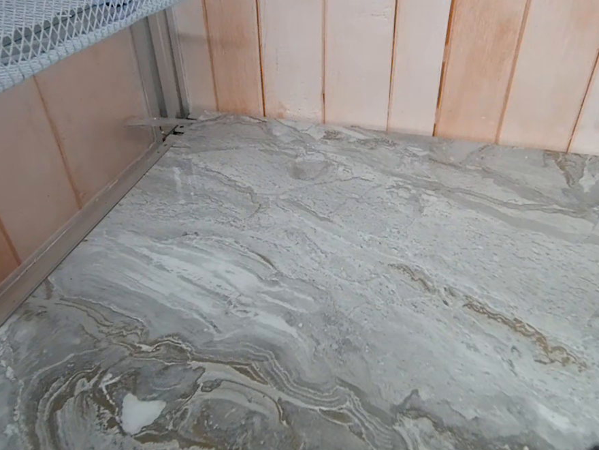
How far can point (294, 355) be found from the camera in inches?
9.92

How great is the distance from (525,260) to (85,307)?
0.919 feet

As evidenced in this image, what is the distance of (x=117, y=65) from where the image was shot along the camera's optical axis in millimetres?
447

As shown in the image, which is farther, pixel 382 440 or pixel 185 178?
pixel 185 178

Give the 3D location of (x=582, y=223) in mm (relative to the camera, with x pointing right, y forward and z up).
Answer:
(215, 324, 0)

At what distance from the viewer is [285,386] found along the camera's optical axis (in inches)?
9.41

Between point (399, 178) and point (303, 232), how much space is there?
0.337 feet

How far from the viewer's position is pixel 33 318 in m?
0.28

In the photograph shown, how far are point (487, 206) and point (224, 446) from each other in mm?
245

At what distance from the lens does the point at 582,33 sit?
15.16 inches

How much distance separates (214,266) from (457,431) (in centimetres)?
17.4

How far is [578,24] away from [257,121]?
310mm

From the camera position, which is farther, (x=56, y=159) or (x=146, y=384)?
(x=56, y=159)

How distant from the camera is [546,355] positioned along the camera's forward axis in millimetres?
241

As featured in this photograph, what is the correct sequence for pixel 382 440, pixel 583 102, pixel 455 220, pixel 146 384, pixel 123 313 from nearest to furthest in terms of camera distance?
1. pixel 382 440
2. pixel 146 384
3. pixel 123 313
4. pixel 455 220
5. pixel 583 102

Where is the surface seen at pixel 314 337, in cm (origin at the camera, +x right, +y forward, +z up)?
(1.0, 26.1, -5.9)

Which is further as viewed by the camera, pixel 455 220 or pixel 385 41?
pixel 385 41

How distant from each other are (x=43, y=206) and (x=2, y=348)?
15.2 centimetres

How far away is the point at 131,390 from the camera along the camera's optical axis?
0.24 meters

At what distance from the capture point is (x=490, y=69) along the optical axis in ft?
1.39

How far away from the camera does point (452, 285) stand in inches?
11.21

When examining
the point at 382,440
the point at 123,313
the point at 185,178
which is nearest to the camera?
the point at 382,440

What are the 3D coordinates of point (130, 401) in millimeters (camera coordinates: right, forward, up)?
(-81, 239, -81)
